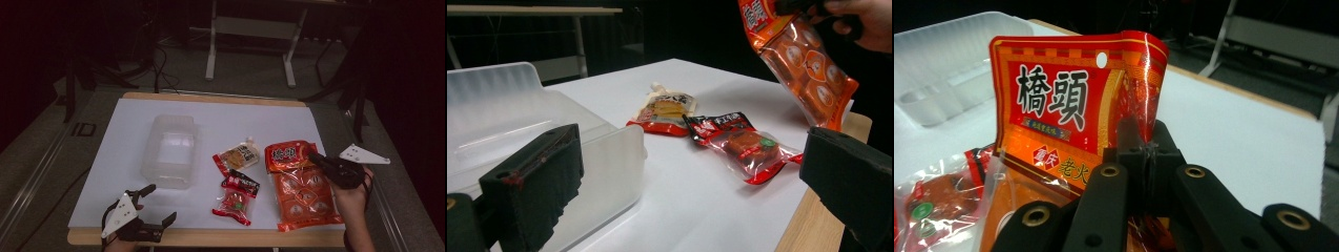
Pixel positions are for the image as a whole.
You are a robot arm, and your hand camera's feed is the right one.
**Question:** What's the depth of the point at (1302, 57) in this frame?
A. 1384 millimetres B. 2892 millimetres
**Answer:** A

**Question:** Tell me which of the bag seen at (1062, 111) and the point at (1233, 102) is more distant from the lens.
A. the point at (1233, 102) B. the bag seen at (1062, 111)
**Answer:** A

**Question:** Estimate depth: the point at (1304, 176).
A. 286 millimetres B. 174 millimetres C. 105 millimetres
**Answer:** A

**Question:** How far is the point at (1284, 68) from where the picture was taken?
A. 383 millimetres B. 1747 millimetres C. 818 millimetres D. 179 millimetres
**Answer:** B

**Question:** Give me the direct distance from the bag seen at (1062, 111) to the point at (1233, 102).
A. 707 millimetres B. 498 millimetres C. 351 millimetres D. 248 millimetres
**Answer:** C

